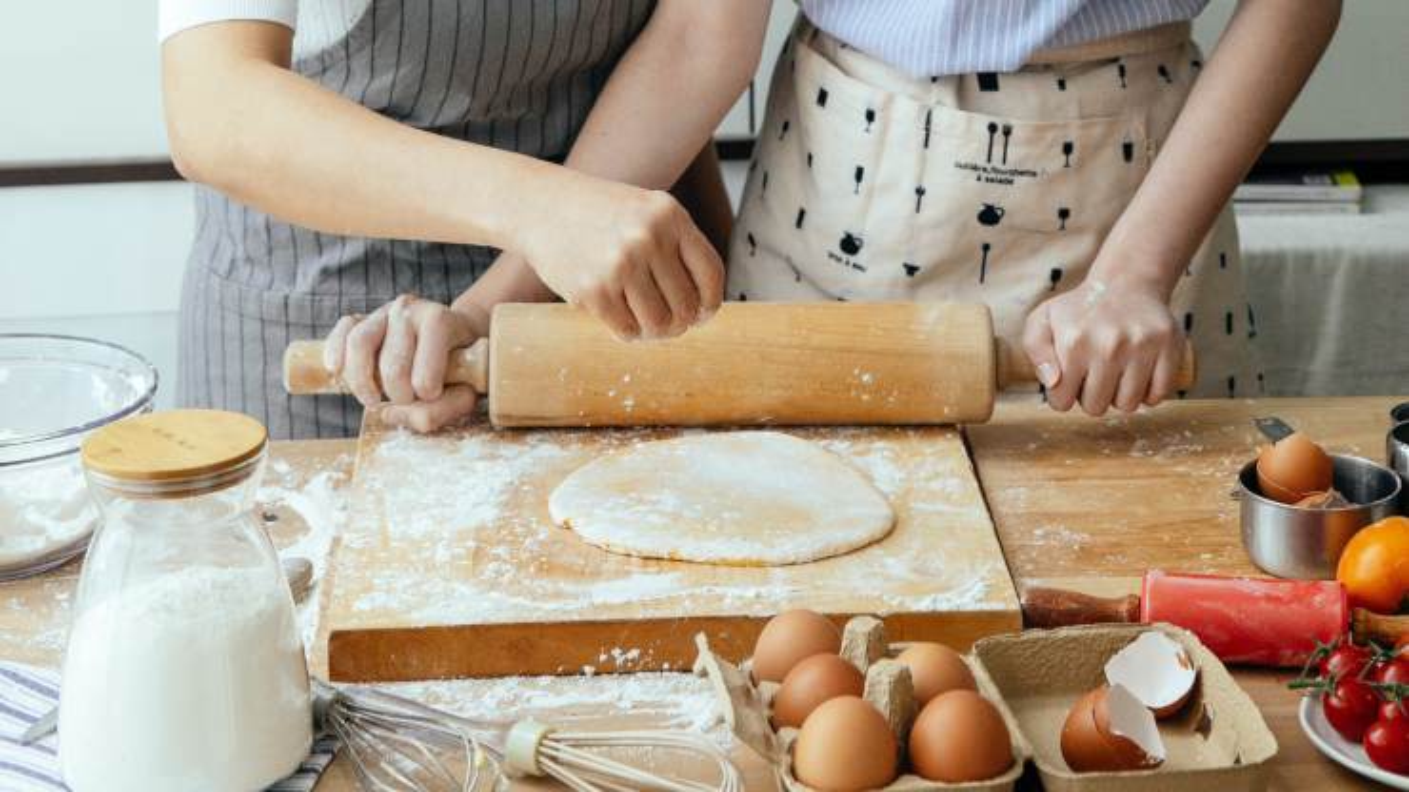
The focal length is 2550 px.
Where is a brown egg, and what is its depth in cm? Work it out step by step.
Position in the image: (960, 739)
Edges: (911, 735), (1012, 741)
Size in pixels = sqrt((1012 - 911)**2 + (741 - 735)**2) = 101 px
Actual size ~ 4.2 cm
Distance = focal length * actual size / size in pixels = 2550 * 4.2 / 101 = 106.0 cm
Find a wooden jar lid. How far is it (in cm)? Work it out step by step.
Position in the image: (174, 446)
Edges: (84, 454), (267, 435)
Size in pixels = sqrt((267 - 84)**2 + (454 - 435)**2) = 184 px
Actual size ~ 7.8 cm
Distance = focal length * actual size / size in pixels = 2550 * 7.8 / 184 = 108.1 cm
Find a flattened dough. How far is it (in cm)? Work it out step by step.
Position in the image: (724, 501)
Edges: (549, 497), (888, 505)
Size in pixels = sqrt((888 - 549)**2 + (505 - 497)**2) = 339 px
Actual size ~ 18.0 cm
Distance = focal length * actual size / size in pixels = 2550 * 18.0 / 339 = 135.4 cm
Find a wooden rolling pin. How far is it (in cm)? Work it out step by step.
Position in the image: (734, 364)
Edges: (284, 379), (1190, 356)
Size in pixels = sqrt((1190 - 284)**2 + (379 - 356)**2) = 906 px
Actual size ~ 52.2 cm
Distance = focal length * actual size / size in pixels = 2550 * 52.2 / 906 = 146.9 cm
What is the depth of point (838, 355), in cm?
146.8
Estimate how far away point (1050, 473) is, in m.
1.440
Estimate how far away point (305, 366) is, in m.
1.472
